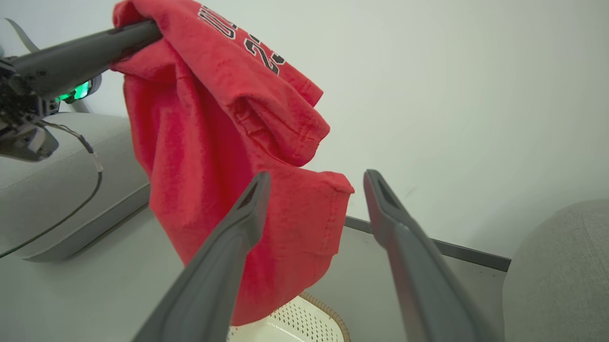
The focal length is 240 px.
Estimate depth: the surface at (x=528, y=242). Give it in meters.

0.373 meters

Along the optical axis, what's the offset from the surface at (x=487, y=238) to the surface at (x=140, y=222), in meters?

0.419 meters

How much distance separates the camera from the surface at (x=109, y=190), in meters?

0.800 meters

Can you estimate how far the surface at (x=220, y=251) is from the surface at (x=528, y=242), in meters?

0.504 meters

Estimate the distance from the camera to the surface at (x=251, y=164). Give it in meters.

0.154 meters

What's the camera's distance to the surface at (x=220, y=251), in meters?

0.070 meters

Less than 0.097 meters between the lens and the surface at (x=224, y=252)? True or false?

true

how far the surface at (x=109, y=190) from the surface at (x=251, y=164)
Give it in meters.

0.916 meters

